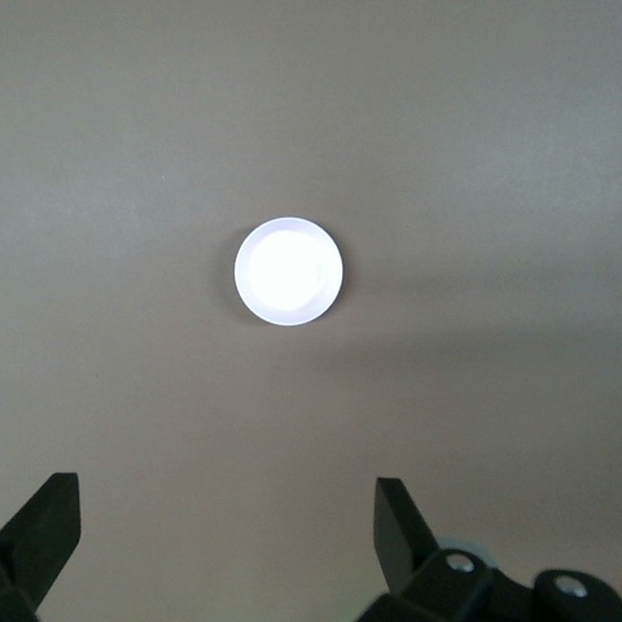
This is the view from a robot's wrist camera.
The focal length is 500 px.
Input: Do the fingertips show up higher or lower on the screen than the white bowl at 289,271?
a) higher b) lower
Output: b
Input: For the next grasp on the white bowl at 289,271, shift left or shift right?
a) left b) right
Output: b
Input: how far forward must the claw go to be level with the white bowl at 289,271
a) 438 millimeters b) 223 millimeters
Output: a
